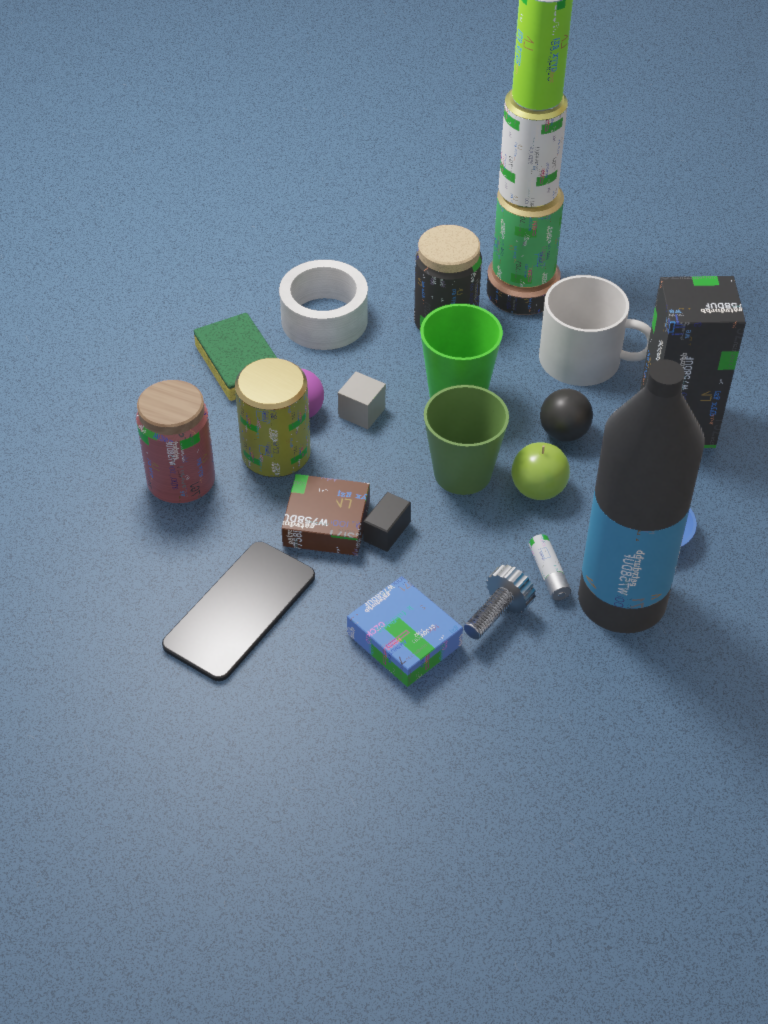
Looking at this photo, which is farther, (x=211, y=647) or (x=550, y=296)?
(x=550, y=296)

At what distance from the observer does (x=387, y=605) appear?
150.0cm

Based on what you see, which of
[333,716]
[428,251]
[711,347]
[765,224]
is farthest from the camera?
[765,224]

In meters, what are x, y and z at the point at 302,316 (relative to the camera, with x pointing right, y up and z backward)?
(-0.091, 0.219, -1.743)

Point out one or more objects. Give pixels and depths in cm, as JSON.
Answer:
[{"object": "can", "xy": [527, 242], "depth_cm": 173.6}]

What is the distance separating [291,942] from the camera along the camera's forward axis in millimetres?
1307

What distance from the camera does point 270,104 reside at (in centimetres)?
208.4

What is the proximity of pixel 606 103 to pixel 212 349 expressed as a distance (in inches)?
27.72

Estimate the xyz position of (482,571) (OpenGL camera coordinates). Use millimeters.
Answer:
(99, -60, -1566)

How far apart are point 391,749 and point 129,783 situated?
239mm

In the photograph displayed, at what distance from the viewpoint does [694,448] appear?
4.415ft

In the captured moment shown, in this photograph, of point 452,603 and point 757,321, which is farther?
point 757,321

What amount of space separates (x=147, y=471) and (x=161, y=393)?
3.52 inches

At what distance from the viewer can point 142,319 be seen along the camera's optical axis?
1807mm

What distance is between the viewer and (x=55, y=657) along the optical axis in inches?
58.88

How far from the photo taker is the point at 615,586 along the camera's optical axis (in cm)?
146.7

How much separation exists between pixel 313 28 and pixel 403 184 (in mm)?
375

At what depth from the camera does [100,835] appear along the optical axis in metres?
1.371
